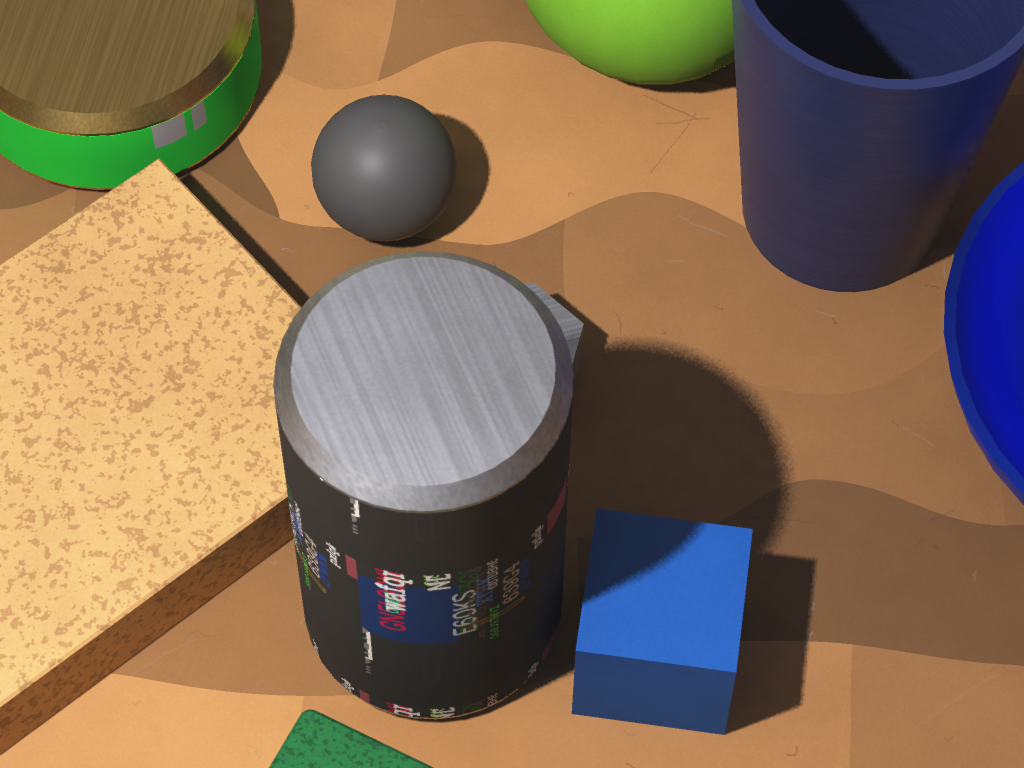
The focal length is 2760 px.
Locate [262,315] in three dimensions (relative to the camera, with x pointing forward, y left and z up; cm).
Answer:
(72.4, 6.5, 1.8)

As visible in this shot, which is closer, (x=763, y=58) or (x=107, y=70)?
(x=763, y=58)

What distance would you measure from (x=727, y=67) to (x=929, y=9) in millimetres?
79

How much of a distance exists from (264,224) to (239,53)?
48 millimetres

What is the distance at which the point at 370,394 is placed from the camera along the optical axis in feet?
1.971

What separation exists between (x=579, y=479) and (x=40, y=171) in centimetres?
17.5

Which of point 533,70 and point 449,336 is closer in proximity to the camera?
point 449,336

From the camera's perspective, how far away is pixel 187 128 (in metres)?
0.757

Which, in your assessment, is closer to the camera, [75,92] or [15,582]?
[15,582]

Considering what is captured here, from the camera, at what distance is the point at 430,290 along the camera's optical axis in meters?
0.614

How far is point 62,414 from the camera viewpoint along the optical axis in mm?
709

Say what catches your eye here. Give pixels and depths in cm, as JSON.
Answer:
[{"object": "block", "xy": [661, 621], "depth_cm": 66.6}, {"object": "ball", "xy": [384, 168], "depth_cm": 73.3}]

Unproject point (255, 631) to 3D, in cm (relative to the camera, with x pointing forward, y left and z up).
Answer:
(70.6, 6.6, -6.3)

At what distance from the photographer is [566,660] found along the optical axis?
0.703 meters

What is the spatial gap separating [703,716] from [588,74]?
205mm

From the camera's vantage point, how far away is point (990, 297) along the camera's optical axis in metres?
0.730

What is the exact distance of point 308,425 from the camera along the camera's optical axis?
59.7 cm

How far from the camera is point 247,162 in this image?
77.8 centimetres
